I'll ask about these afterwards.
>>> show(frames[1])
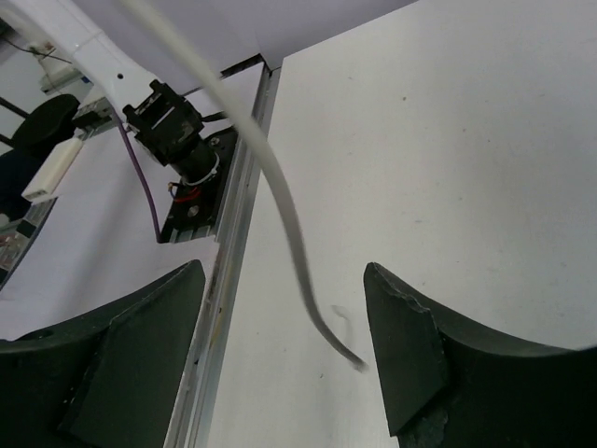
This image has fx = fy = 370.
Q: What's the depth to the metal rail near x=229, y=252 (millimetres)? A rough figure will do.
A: 459 millimetres
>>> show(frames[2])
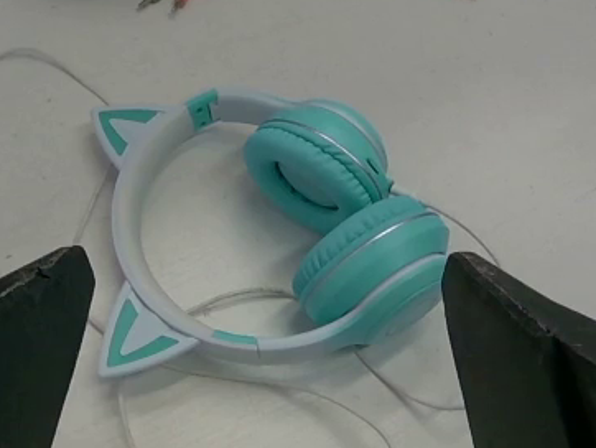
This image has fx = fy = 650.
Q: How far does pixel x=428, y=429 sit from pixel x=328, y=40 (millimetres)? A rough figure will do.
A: 295 millimetres
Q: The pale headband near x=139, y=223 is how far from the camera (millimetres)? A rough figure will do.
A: 380 millimetres
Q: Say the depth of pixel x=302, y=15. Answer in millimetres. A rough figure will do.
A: 508 millimetres
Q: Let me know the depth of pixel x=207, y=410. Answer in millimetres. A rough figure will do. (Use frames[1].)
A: 341 millimetres
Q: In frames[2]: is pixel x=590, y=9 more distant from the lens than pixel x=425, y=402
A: yes
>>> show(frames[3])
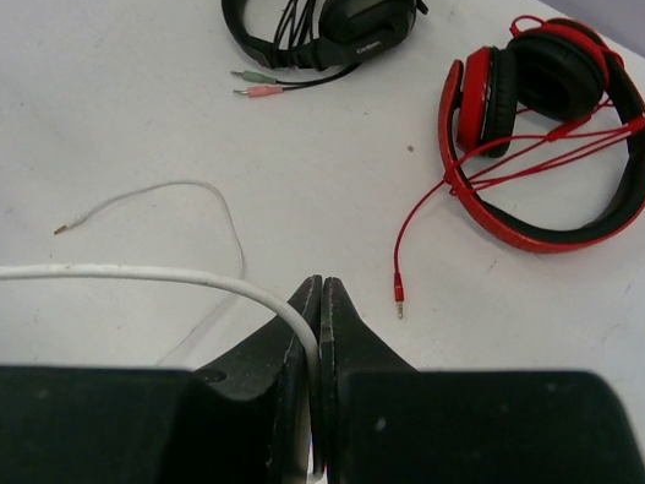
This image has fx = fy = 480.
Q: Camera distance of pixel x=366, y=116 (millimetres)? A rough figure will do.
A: 451 millimetres
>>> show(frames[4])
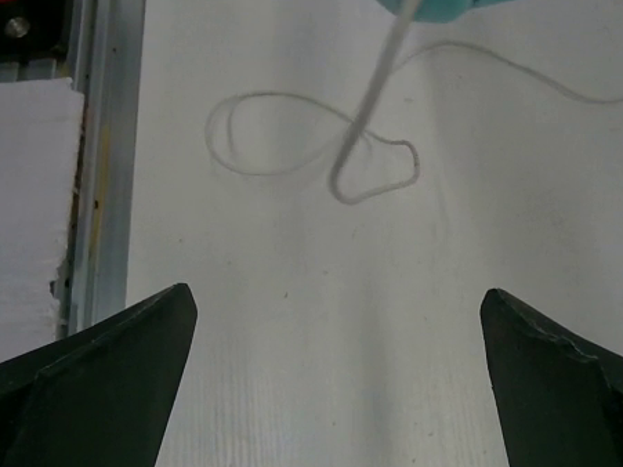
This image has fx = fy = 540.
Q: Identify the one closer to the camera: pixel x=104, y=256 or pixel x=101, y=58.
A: pixel x=104, y=256
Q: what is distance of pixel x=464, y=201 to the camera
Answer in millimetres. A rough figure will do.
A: 369 millimetres
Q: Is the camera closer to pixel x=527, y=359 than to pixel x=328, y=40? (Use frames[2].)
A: yes
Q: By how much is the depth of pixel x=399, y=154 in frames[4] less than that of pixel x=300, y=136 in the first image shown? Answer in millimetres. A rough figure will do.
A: 142 millimetres
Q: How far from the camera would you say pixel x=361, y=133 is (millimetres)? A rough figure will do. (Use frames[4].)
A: 395 millimetres
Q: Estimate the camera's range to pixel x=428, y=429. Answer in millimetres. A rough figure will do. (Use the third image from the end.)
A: 363 millimetres
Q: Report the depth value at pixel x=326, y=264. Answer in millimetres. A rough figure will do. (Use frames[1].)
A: 376 millimetres
